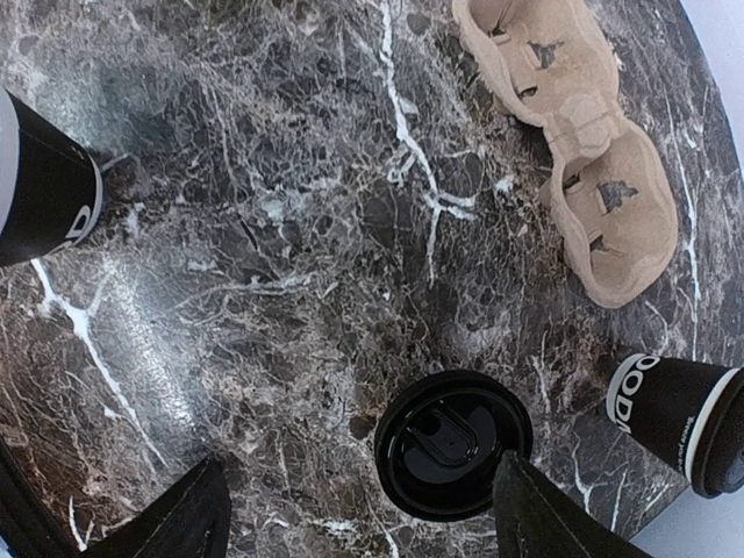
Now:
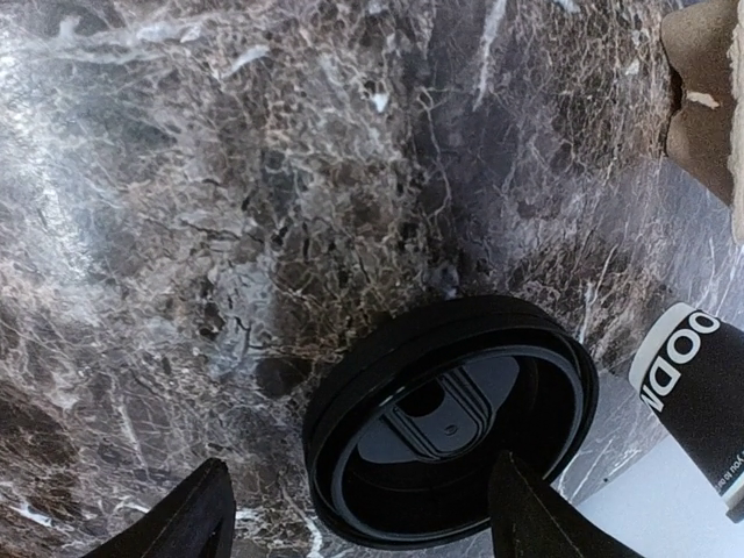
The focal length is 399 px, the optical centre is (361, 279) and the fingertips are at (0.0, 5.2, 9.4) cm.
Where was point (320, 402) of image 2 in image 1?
[381, 432]
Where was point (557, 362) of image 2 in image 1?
[495, 398]
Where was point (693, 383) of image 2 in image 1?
[642, 406]
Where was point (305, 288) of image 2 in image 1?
[368, 380]
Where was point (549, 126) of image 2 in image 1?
[473, 282]
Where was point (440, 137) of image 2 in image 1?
[416, 304]
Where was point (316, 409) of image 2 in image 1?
[379, 436]
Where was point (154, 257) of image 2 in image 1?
[300, 372]
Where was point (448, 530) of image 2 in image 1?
[465, 507]
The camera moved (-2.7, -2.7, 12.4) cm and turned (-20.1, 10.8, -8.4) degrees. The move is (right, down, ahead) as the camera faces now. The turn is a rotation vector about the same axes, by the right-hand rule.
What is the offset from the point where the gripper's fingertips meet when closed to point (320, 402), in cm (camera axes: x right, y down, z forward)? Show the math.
Same point in image 1: (381, 432)
Lens distortion: too large to triangulate
Estimated depth ≈ 10.3 cm
Right of the camera = (x - centre x) · depth / focal length = (320 - 361) · 10.3 / 399 = -1.1 cm
Down from the camera = (y - centre y) · depth / focal length = (402 - 279) · 10.3 / 399 = 3.2 cm
From the fingertips = (right, down, depth) - fingertips = (-1.1, 3.2, 10.3) - (0.0, 5.2, 9.4) = (-1.1, -2.0, 0.9) cm
Between the fingers? no
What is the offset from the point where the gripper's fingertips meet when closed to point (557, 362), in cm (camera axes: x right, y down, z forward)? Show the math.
Same point in image 1: (495, 398)
Lens distortion: noticeable, but triangulation still works here
Corrected for the turn = (495, 398) rotated by (20.1, -10.8, 8.4) degrees = (404, 264)
Disparity in x = 404 - 557 = -153 px
Pixels from centre = 404 - 361 = 43 px
Depth = (focal length · move right - pixels from centre · move ahead) / disparity = (399 · (-2.7) - 43 · 12.4) / (-153) = (-1077.3 - 533.2) / (-153) = -1610.5 / (-153) = 10.5 cm
Right of the camera ≈ 5.7 cm
Down from the camera ≈ 2.4 cm
From the fingertips = (right, down, depth) - fingertips = (5.7, 2.4, 10.5) - (0.0, 5.2, 9.4) = (5.7, -2.8, 1.1) cm
Between the fingers? no
